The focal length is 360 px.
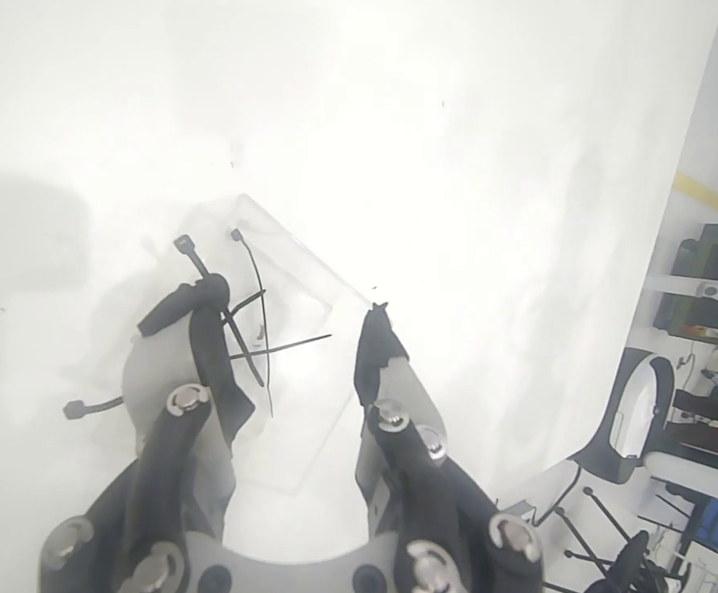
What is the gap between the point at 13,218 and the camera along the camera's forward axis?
0.349 feet

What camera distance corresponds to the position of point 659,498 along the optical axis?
149.48 inches

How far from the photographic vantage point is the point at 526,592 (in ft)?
0.21

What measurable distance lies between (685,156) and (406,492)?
304.1 cm

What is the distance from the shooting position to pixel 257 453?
0.608ft

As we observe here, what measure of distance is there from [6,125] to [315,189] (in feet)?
0.40

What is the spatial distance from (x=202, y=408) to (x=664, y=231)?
302.2cm

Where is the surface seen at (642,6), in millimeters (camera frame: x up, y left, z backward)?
(229, -220, -355)

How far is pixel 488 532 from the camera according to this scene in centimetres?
7.1

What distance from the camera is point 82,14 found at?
11.4 centimetres

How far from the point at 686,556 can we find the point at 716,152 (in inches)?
141.20

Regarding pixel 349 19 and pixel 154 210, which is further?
pixel 349 19

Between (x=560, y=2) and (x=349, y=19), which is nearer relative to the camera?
(x=349, y=19)

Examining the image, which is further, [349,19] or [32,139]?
[349,19]

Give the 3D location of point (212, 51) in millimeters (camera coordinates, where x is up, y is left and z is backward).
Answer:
(95, 59, -143)

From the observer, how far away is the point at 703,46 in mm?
450

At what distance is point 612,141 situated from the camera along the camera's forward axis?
0.38 metres

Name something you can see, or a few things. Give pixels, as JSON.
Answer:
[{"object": "clear tray", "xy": [304, 267]}, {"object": "zip ties", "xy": [243, 346]}]
